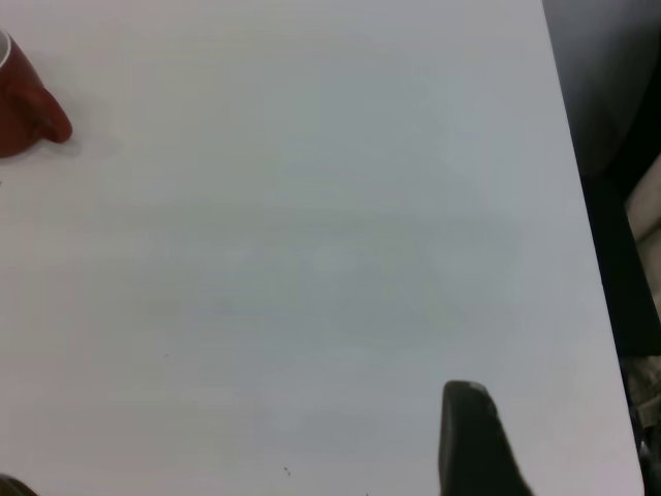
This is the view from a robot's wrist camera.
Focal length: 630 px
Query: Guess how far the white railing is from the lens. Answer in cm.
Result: The camera can't see the white railing from here.
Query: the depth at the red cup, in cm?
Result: 52.2 cm.
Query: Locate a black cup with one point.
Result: I can't tell, because I don't see any black cup.
